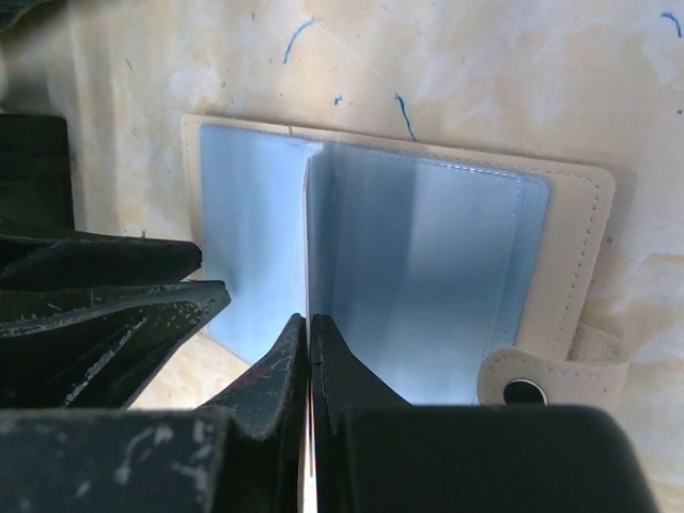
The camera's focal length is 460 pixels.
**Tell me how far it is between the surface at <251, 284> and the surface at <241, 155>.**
2.1 inches

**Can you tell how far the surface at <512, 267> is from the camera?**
5.2 inches

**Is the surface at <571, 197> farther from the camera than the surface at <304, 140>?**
no

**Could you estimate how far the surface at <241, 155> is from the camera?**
7.2 inches

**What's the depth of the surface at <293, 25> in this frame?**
6.3 inches

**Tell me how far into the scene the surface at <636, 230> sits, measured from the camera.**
4.6 inches

